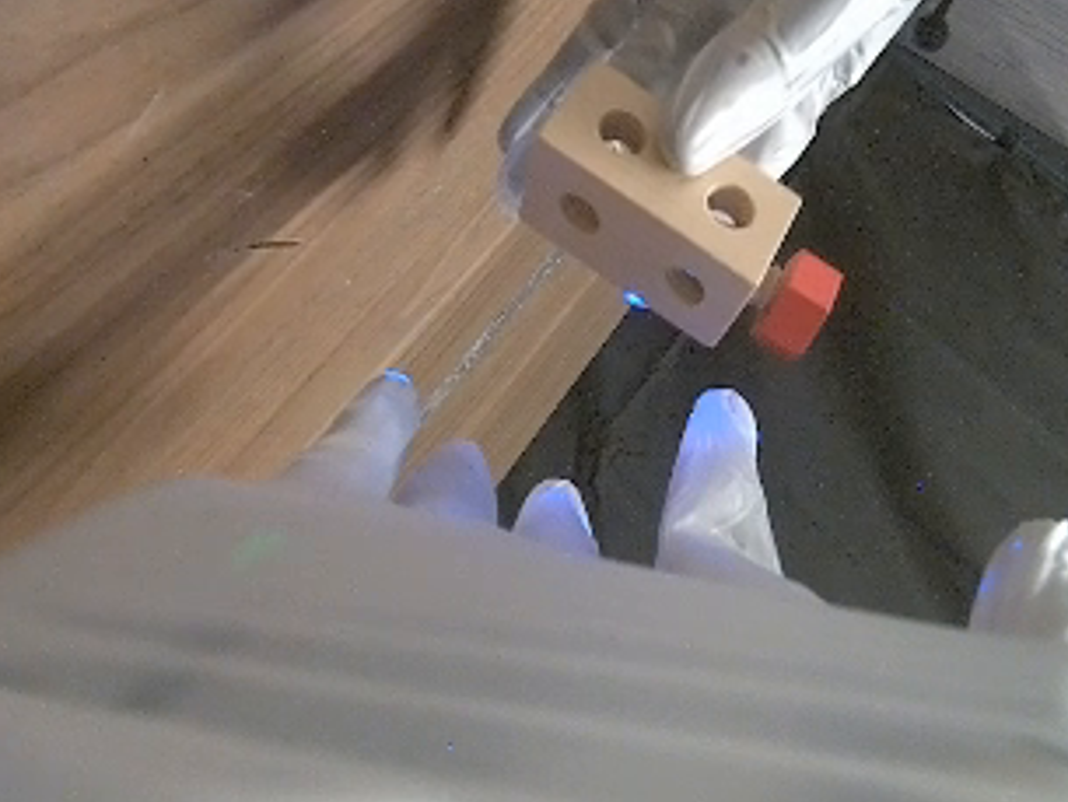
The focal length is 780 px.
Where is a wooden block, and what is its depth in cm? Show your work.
Position in the image: (660, 201)
Edge pixels: (541, 128), (764, 281)
Span in the image = sqrt((764 - 541)^2 + (281 - 128)^2) = 270 px
True span ≈ 6.8 cm
Distance = focal length * true span / span in the image = 780 * 6.8 / 270 = 19.6 cm
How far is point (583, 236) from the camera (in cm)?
21.7
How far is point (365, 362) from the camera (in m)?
0.340
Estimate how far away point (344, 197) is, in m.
0.262
